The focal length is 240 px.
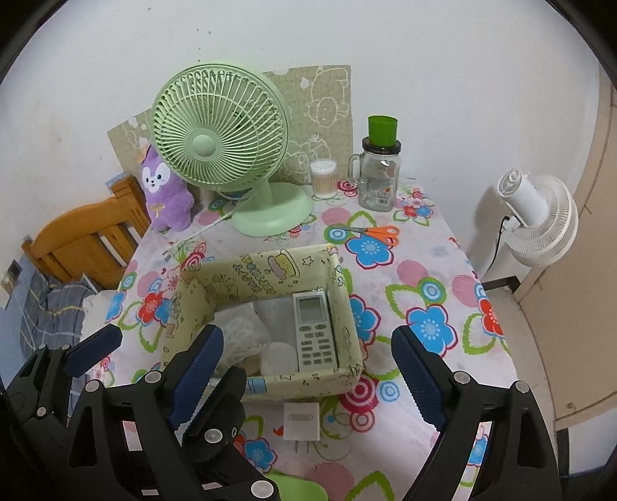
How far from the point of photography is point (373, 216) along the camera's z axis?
1.480 ft

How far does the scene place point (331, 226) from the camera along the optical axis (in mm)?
442

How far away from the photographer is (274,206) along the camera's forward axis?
46.6 centimetres

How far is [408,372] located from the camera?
9.2 cm

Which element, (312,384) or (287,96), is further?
(287,96)

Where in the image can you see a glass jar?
(378, 180)

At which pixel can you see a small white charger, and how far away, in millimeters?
(302, 420), 213 millimeters

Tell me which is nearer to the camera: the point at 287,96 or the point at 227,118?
the point at 227,118

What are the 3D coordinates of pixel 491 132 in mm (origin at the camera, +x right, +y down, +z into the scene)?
(507, -360, 426)

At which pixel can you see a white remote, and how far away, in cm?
(314, 331), 28.0 cm

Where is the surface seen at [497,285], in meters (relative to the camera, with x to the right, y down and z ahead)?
(1.095, 0.126, 1.034)

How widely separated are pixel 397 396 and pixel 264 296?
21.9cm

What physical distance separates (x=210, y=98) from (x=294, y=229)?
0.282 metres

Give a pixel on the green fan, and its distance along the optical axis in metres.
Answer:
(219, 146), 0.267 metres

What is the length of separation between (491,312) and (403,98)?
462 millimetres

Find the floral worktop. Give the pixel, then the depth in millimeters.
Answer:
(424, 269), 352 millimeters

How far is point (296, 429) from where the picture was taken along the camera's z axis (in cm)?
20.7

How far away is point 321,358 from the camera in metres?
0.256

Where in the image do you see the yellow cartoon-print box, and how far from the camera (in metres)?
(343, 308), 0.221 metres

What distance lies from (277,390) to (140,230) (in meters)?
0.633

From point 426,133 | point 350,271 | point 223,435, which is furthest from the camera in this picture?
point 426,133

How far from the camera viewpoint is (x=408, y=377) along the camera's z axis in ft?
0.301

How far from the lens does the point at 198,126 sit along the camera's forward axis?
0.798 feet
